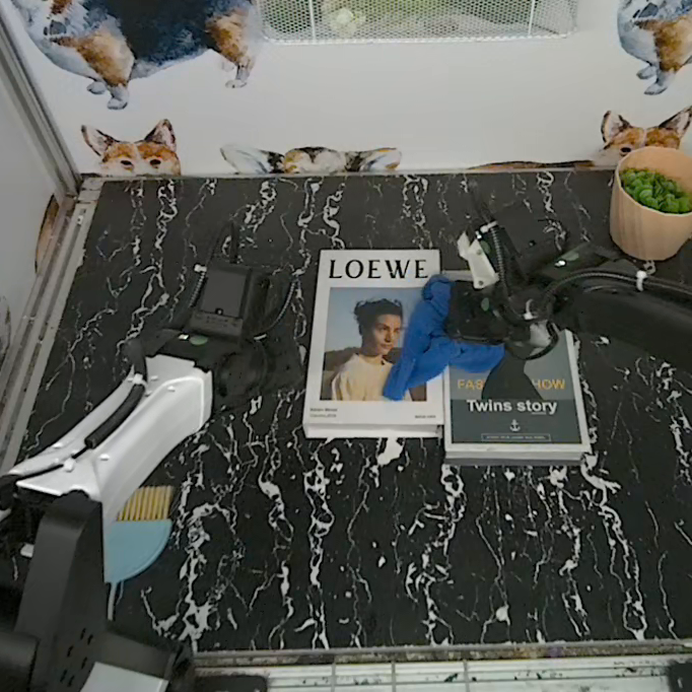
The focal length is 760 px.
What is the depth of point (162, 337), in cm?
66.1
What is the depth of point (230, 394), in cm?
65.6
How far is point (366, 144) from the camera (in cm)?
124.7
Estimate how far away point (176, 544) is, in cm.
86.8
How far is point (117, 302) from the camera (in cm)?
108.8
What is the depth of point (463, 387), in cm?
95.4
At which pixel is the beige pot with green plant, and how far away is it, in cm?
(661, 197), 105.3 cm
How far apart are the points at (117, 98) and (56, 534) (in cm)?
85.2
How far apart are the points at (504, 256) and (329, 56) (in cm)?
49.4
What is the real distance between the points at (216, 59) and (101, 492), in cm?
76.8
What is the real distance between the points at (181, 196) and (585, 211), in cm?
64.8
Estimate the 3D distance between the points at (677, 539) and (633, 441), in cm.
12.1
